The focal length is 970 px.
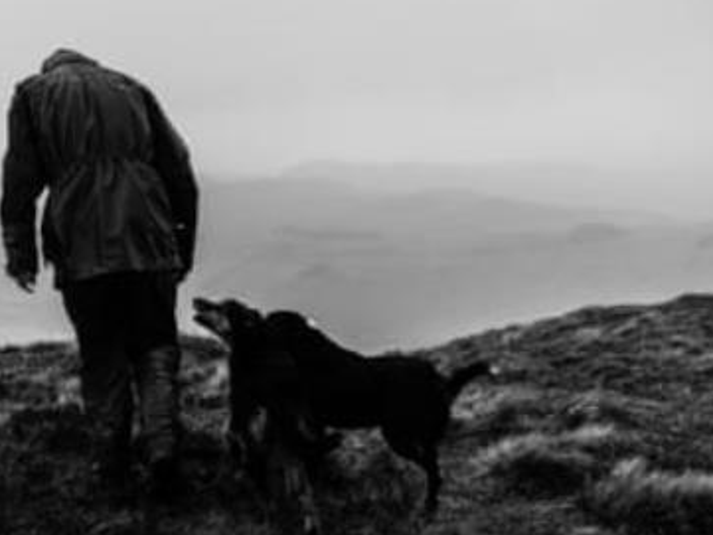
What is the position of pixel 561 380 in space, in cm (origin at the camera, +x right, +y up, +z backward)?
(337, -186, -1624)

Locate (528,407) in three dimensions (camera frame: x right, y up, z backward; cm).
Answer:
(213, -175, -1223)

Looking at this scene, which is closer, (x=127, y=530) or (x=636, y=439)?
(x=127, y=530)

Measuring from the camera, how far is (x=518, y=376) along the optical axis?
54.4 ft

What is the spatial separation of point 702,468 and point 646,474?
83 centimetres

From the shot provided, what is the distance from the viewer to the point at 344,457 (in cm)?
926

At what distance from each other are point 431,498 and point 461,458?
232cm

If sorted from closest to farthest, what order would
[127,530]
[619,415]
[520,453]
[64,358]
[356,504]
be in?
[127,530]
[356,504]
[520,453]
[619,415]
[64,358]

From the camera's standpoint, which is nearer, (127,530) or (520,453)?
(127,530)

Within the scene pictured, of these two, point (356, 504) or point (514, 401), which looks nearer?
point (356, 504)

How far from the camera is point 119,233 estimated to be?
672 cm

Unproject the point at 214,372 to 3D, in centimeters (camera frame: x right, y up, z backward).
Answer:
(-206, -152, -1389)

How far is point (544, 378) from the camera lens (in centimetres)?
1637

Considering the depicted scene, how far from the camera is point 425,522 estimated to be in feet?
24.3

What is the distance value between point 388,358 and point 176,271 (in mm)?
1781

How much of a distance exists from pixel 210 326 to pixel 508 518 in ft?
9.56

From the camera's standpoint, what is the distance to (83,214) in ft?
22.1

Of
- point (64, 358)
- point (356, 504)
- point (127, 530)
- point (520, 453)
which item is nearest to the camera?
point (127, 530)

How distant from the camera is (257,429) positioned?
283 inches

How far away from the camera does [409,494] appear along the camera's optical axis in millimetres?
8138

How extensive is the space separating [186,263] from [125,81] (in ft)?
4.69

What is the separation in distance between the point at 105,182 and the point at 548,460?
482 cm

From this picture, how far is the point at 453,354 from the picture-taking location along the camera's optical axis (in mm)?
22424
